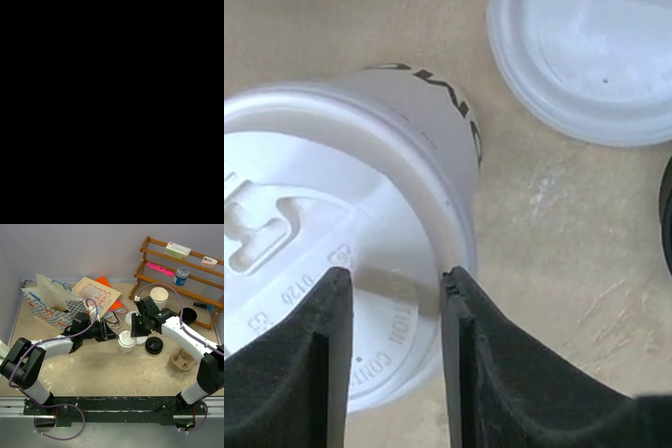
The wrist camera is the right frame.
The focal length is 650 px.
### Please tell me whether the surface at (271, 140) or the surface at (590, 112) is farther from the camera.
That's the surface at (590, 112).

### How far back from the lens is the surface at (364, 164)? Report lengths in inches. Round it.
It's roughly 6 inches from the lens.

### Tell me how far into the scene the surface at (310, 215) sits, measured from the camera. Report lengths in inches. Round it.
6 inches or so.

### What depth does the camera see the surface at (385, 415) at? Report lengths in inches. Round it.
Estimated at 13 inches.

